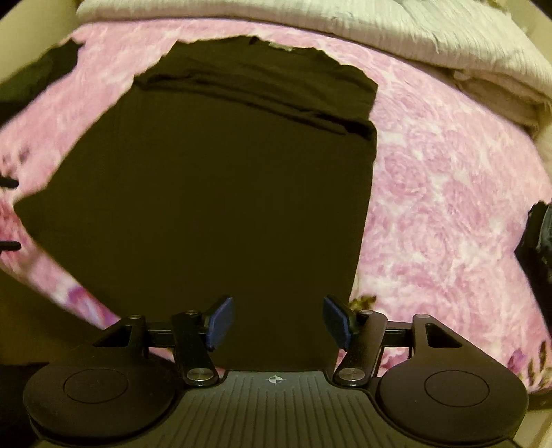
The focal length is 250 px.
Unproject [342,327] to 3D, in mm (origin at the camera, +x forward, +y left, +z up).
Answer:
(93, -31, -36)

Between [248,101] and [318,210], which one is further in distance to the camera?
[248,101]

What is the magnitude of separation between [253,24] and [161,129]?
49.2 centimetres

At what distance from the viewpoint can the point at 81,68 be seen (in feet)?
1.498

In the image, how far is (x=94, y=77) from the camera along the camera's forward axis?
0.431 meters

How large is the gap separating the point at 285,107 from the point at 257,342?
0.347 meters

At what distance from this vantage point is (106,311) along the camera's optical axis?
24.1 cm

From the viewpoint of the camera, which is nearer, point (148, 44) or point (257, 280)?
point (257, 280)

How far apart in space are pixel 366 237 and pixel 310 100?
0.838 feet

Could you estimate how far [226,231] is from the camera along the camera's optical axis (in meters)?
0.286

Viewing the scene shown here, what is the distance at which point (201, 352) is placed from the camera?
6.9cm

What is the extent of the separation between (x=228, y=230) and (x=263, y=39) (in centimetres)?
53.2

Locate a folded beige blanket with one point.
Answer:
(489, 92)

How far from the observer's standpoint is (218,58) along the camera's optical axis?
1.417 feet

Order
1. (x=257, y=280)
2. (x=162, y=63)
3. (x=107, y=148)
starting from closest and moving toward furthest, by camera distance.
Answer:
(x=257, y=280) < (x=107, y=148) < (x=162, y=63)

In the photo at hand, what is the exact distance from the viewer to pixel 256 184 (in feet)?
1.031

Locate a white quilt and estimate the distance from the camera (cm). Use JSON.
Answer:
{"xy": [310, 20], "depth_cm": 50.7}

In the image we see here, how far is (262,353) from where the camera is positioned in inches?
9.08

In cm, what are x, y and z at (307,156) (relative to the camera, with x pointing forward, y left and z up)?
(33.9, -5.9, 11.0)
